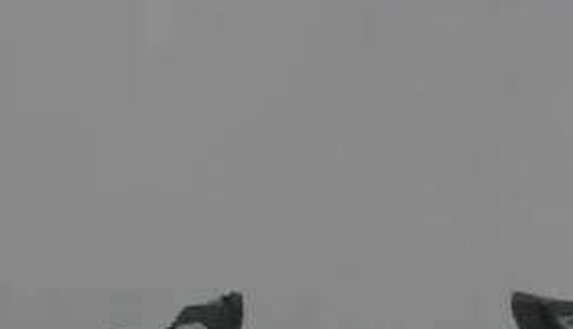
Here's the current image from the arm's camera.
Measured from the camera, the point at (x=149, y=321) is 60.9 cm away.
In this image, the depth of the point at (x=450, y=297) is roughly 58.4 cm.
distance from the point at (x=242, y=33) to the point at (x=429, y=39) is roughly 15.2 cm
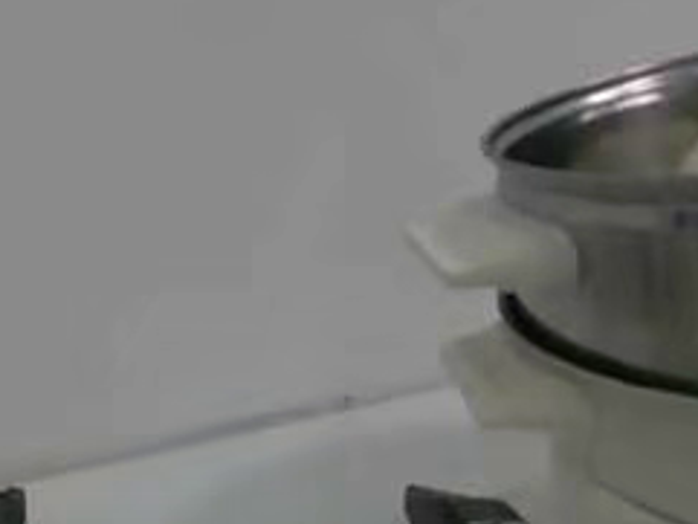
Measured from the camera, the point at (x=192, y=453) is 68.8 cm away.
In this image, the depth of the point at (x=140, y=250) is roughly 67.0 cm.
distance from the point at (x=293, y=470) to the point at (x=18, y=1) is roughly 36.5 cm
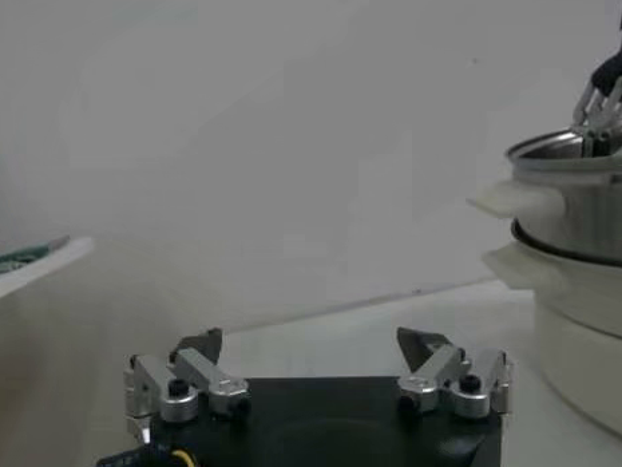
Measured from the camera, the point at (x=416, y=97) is 63.6 cm away.
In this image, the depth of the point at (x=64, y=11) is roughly 60.8 cm.
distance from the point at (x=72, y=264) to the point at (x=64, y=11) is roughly 37.9 cm
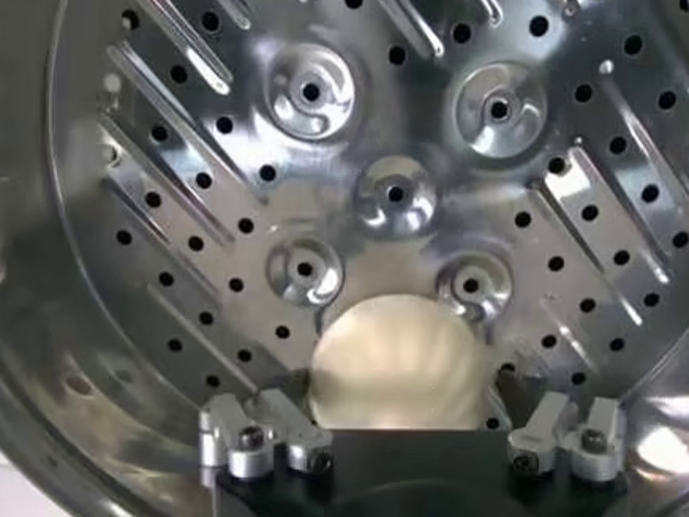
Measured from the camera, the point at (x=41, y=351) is 20.1 cm away.
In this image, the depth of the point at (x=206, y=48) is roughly 19.9 cm.
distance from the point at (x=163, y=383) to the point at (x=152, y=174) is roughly 10.1 cm
